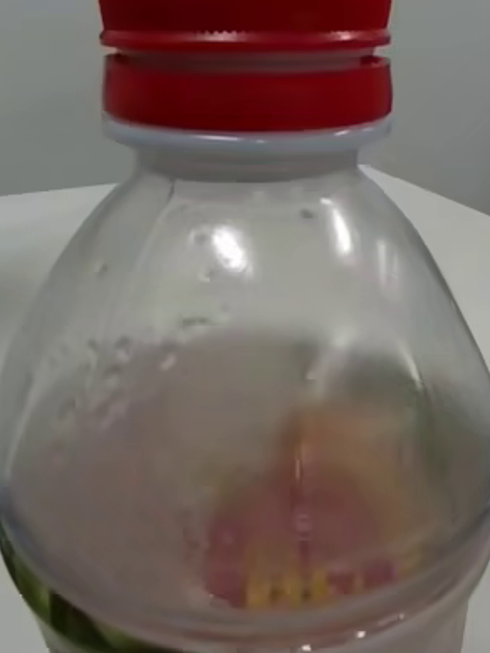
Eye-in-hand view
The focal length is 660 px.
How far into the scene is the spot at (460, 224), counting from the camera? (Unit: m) approximately 0.611 metres
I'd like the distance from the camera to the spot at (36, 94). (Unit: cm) approximately 119.4 centimetres
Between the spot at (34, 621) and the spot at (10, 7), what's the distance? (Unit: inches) approximately 45.4 inches
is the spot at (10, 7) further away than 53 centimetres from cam yes
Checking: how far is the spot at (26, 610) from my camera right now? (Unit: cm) approximately 23.9 centimetres
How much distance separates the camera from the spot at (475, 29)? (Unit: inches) approximately 57.0 inches
